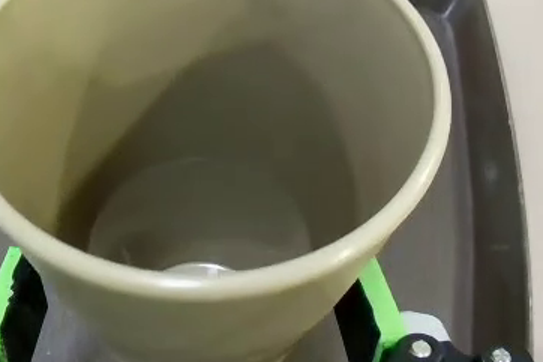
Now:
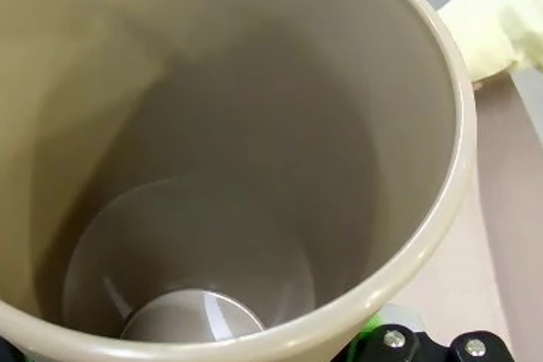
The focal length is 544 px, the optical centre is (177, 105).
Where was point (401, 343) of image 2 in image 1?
on the gripper
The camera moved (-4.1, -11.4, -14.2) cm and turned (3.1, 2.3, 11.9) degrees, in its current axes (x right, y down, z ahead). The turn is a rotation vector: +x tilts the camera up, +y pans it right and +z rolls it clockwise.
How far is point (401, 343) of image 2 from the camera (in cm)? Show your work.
Same point in image 1: it moves with the camera, so can't triangulate
Estimated depth ≈ 9.3 cm
